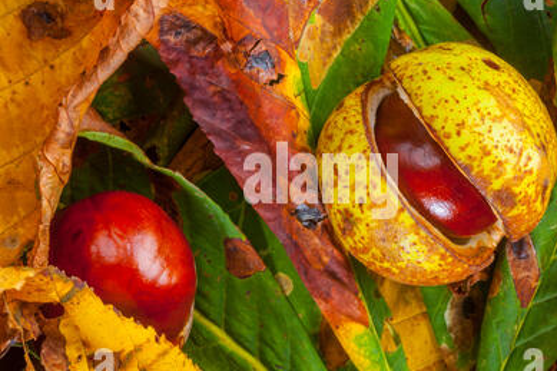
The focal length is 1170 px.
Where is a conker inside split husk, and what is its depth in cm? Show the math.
Position in the image: (444, 164)
Opposite edges: (393, 278), (493, 55)
Apparent span = √((493 − 393)² + (278 − 55)²) = 244 px
Real span ≈ 4.8 cm
Distance from the camera = focal length × real span / apparent span = 1170 × 4.8 / 244 = 23.0 cm
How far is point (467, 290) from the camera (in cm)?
26.0
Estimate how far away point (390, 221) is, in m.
0.228
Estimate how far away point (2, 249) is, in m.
0.227
